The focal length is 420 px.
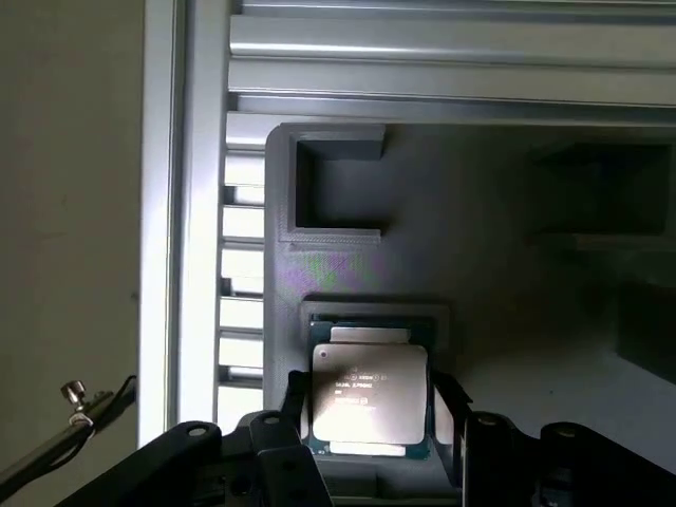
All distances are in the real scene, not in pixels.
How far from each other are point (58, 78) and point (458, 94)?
1249 mm

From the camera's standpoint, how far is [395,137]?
0.165 m

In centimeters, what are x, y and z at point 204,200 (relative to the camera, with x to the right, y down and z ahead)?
(-5.8, -2.5, 18.0)

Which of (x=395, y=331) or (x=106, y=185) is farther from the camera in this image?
(x=106, y=185)

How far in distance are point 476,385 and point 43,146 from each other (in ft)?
4.185

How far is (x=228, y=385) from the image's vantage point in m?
0.187

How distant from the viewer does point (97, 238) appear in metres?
1.073

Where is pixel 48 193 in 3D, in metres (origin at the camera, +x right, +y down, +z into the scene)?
(-0.761, -0.170, 1.081)

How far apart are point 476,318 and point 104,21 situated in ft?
4.145

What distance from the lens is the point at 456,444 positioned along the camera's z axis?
10.9 cm

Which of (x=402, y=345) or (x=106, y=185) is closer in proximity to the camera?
(x=402, y=345)

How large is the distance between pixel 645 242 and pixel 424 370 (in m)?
0.080

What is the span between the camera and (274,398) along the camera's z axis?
6.86 inches

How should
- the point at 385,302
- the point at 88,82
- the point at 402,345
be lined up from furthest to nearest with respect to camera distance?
the point at 88,82 > the point at 385,302 > the point at 402,345

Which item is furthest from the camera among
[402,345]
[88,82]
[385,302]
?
[88,82]

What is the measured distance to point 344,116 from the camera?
17.4 cm

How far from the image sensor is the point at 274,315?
0.567 ft

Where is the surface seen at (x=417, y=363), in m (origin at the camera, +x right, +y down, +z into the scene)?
(0.027, 0.036, 0.141)

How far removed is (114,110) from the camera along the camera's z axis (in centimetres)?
105.7

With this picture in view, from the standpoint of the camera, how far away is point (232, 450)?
96 millimetres

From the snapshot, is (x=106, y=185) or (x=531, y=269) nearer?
(x=531, y=269)

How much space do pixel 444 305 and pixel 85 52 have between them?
125.7 cm

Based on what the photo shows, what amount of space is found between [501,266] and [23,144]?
1.315m
